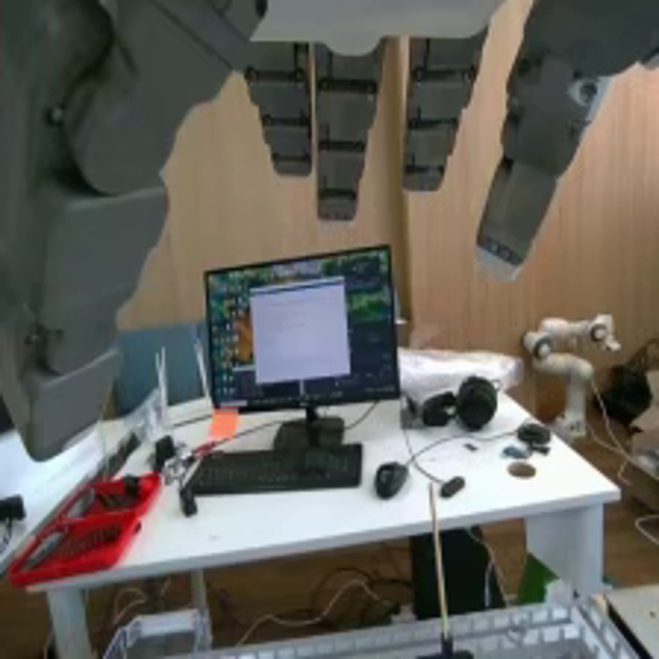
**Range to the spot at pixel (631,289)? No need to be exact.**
~287 centimeters

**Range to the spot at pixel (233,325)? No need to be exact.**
~119 centimeters

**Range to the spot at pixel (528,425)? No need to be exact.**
~106 centimeters

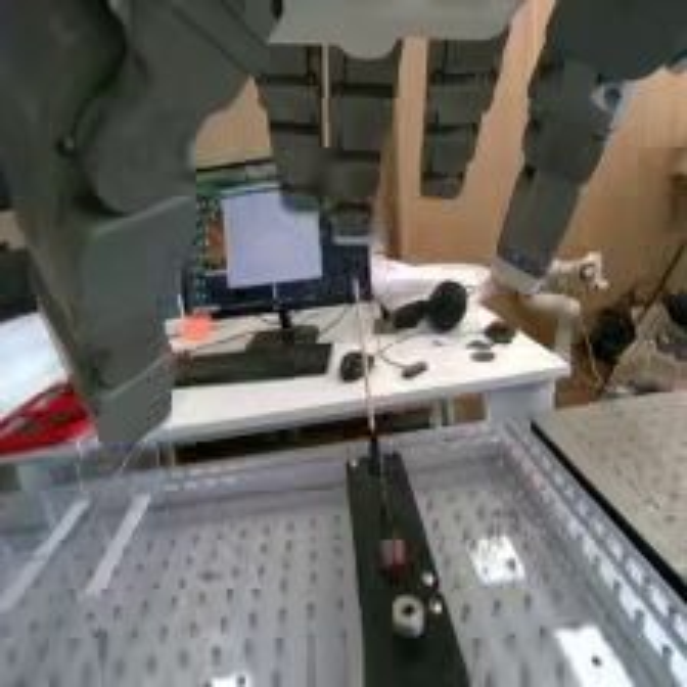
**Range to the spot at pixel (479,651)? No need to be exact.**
~31 centimeters

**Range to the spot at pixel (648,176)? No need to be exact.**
~290 centimeters

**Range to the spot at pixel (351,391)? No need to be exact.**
~91 centimeters

